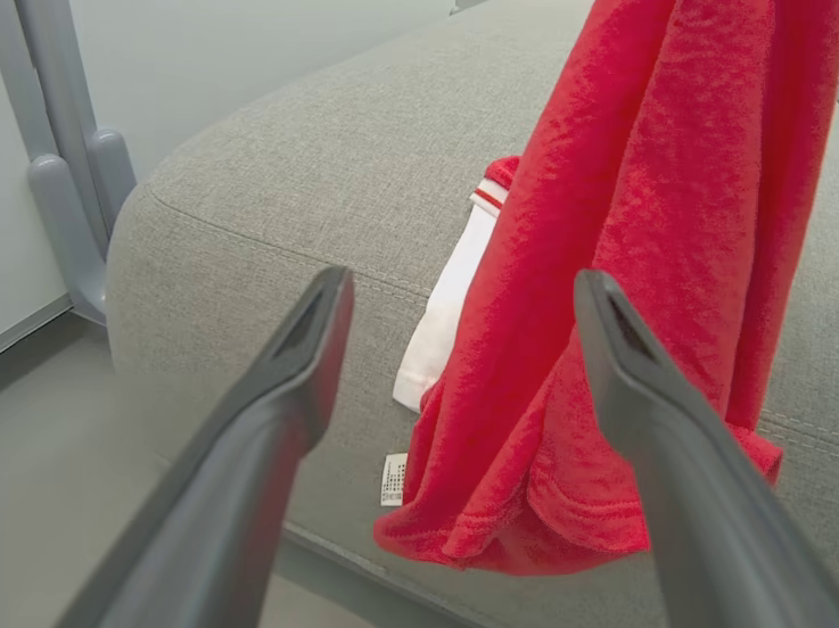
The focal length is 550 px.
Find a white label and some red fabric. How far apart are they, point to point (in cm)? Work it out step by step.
White label: at (387, 474), depth ≈ 32.0 cm
Red fabric: at (671, 162), depth ≈ 17.5 cm
Difference in the image plane ≈ 18.1 cm
Depth difference = 32.0 - 17.5 = 14.5 cm
Straight-line distance = √(difference in the image plane² + depth difference²) = √(18.1² + 14.5²) = 23.2 cm
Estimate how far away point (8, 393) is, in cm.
60.7
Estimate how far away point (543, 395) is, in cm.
21.0
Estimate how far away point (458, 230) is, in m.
0.31
